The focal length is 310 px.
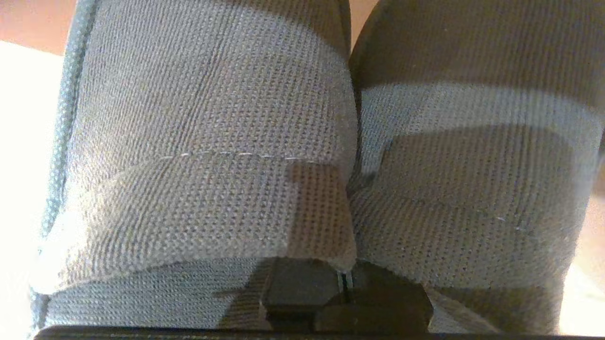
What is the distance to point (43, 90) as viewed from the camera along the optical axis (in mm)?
287

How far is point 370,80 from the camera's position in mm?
115
